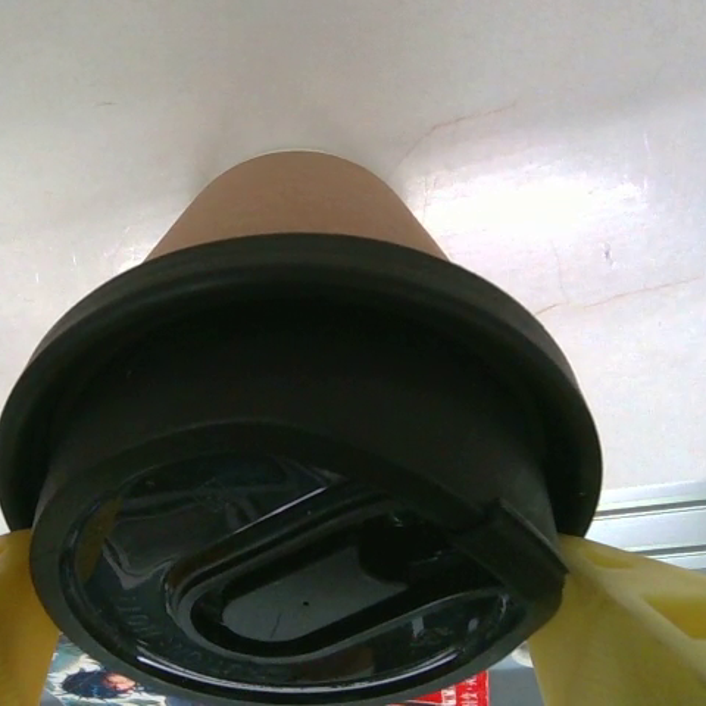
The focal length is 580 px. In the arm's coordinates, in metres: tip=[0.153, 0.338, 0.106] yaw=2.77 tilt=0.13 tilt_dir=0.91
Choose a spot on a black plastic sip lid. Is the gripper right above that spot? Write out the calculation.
Black plastic sip lid: at (296, 462)
Going straight down, the gripper lands at: (293, 559)
Gap right in the picture ≈ 0.000 m
Gap up in the picture ≈ 0.030 m
Picture right, in the arm's axes = (cos(yaw), sin(yaw)) = (cos(2.77), sin(2.77)) = (-0.932, 0.363)
Picture up, in the arm's axes = (-sin(yaw), cos(yaw)) = (-0.363, -0.932)
Move = gap right · picture right + gap up · picture up = 0.000 · (-0.932, 0.363) + 0.030 · (-0.363, -0.932) = (-0.011, -0.028) m
Goal = tip + move = (0.153, 0.338) + (-0.011, -0.028) = (0.142, 0.310) m
Length of the move = √((-0.011)² + (-0.028)²) = 0.030 m
Lined up (within 0.02 m)? 0.030 ≥ 0.02, so no
